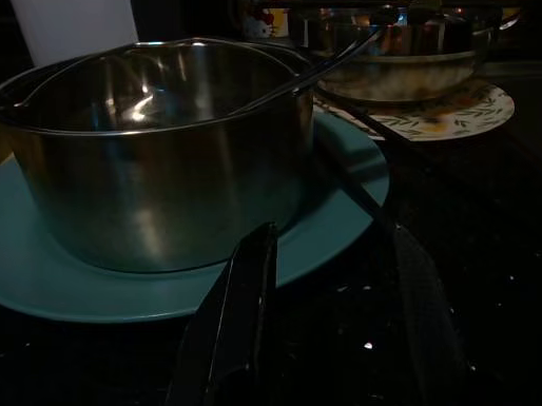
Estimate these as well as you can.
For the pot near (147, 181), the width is 119 millimeters.
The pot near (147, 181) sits 160 millimeters from the camera.
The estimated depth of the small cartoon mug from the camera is 537 millimeters.
